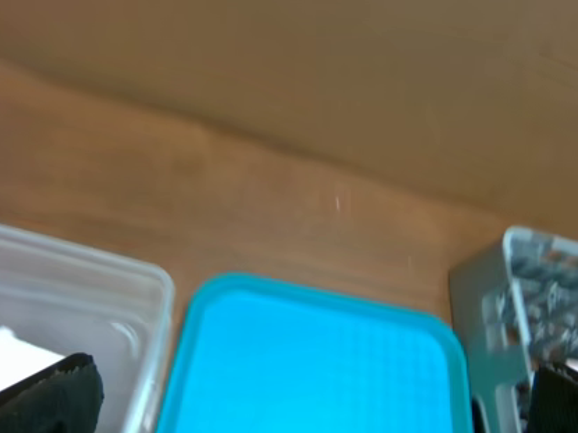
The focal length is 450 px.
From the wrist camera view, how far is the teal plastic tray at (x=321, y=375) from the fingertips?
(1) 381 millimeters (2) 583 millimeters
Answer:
1
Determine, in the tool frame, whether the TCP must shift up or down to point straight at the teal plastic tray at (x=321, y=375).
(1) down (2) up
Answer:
1
